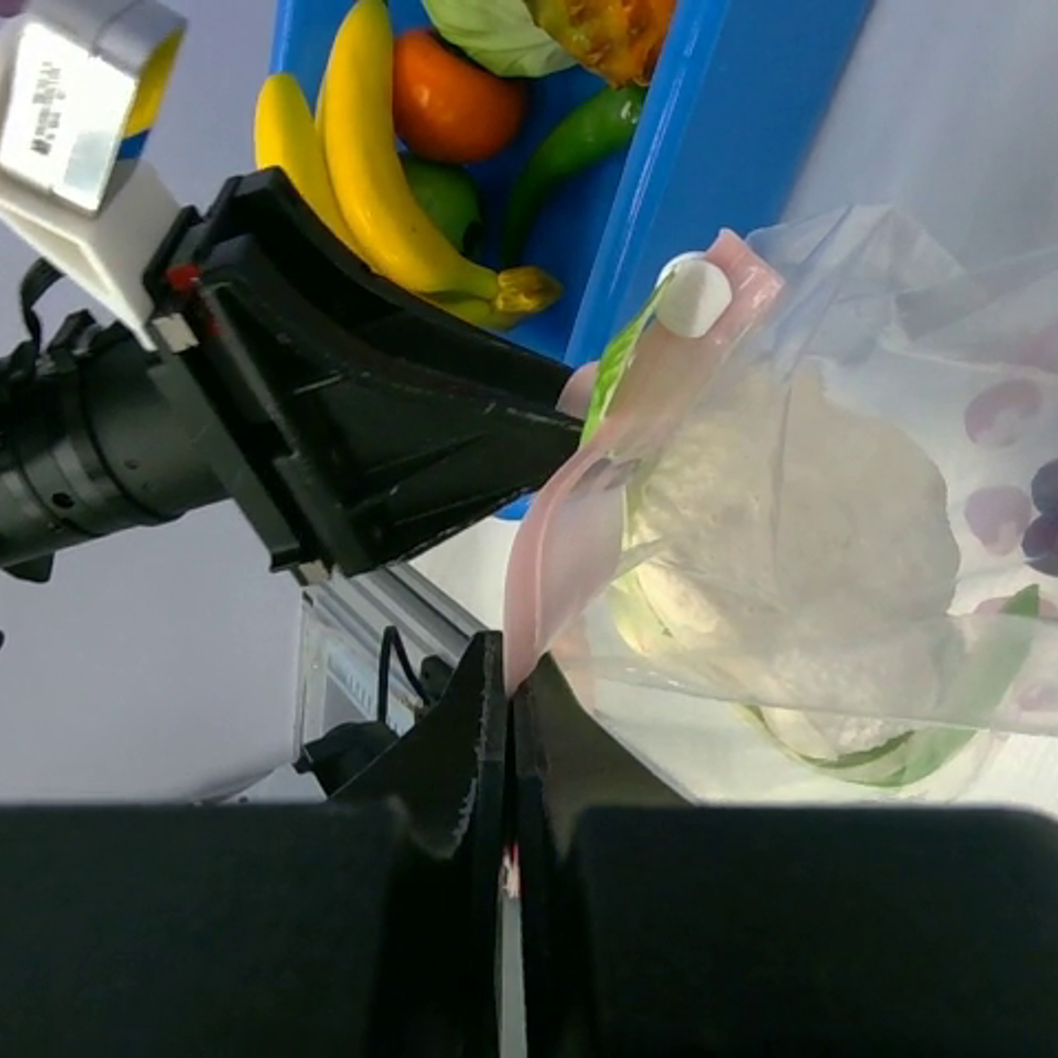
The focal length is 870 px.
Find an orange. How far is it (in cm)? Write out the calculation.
Pixel: (455, 111)
Endpoints: (395, 75), (510, 140)
Size in the image = √((510 - 395)² + (140 - 75)²) = 132 px
Physical size ≈ 7.0 cm
Depth = focal length · physical size / size in the image = 870 · 7.0 / 132 = 46.1 cm
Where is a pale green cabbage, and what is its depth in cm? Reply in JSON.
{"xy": [499, 38], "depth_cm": 42.1}
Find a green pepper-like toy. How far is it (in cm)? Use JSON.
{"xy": [596, 131], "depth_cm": 43.5}
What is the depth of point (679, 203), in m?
0.314
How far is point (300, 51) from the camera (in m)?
0.476
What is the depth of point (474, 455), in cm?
24.9
